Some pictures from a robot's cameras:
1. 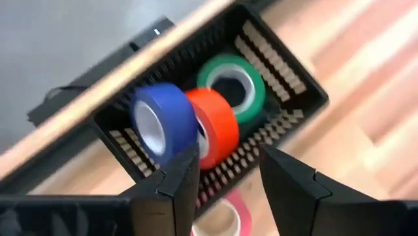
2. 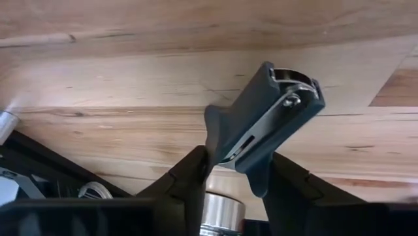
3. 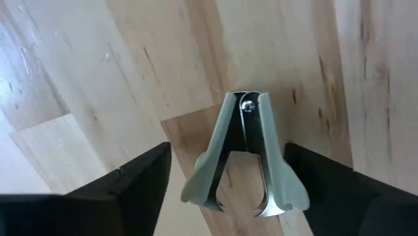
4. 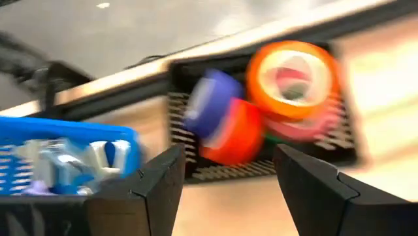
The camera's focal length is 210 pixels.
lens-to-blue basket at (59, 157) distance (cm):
19.8
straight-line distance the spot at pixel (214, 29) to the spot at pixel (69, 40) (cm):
90.6
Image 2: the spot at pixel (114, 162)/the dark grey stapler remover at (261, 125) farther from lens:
spot at pixel (114, 162)
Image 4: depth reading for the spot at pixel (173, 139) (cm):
19.9
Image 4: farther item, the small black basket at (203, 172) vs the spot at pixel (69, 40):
spot at pixel (69, 40)
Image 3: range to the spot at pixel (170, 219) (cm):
13.0
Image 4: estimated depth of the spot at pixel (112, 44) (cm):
125.6
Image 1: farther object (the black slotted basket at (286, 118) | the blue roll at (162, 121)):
black slotted basket
